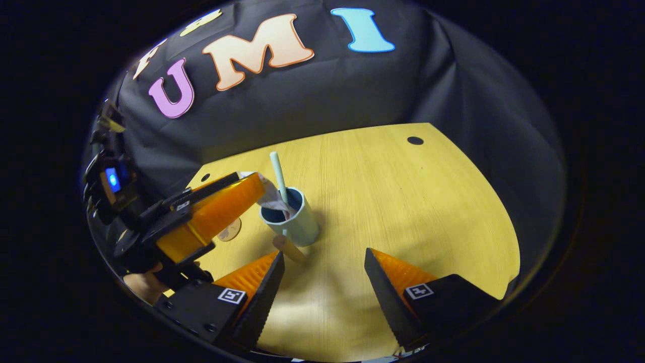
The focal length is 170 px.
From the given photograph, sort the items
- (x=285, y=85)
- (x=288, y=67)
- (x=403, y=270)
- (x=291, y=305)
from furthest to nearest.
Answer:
1. (x=285, y=85)
2. (x=288, y=67)
3. (x=291, y=305)
4. (x=403, y=270)

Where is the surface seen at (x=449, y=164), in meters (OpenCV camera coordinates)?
(0.337, -0.064, 0.330)

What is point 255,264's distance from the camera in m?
0.11

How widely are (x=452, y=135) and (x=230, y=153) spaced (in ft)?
3.37

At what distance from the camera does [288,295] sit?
0.683 feet

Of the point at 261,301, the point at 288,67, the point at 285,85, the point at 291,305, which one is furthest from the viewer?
the point at 285,85

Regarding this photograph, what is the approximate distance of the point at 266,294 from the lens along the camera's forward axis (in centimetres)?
8.1

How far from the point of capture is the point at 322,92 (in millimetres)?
457

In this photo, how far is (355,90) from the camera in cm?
44.8

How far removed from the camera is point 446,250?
19.4cm

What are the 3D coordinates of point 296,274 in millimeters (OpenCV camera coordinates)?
(-46, 174, 237)

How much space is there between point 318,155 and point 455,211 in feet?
1.36

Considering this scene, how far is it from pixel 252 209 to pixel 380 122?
0.55 meters

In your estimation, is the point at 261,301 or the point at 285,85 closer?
the point at 261,301

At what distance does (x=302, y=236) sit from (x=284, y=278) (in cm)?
9.8

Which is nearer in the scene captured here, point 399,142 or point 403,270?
point 403,270

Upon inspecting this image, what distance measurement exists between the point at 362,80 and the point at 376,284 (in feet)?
1.92

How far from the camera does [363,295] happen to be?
0.19 meters

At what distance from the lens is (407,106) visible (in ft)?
1.56

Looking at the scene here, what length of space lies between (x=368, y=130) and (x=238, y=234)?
0.56 m

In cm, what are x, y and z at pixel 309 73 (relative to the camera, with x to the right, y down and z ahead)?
(-4.6, -40.9, 40.2)

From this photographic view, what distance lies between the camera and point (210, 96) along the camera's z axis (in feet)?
1.38
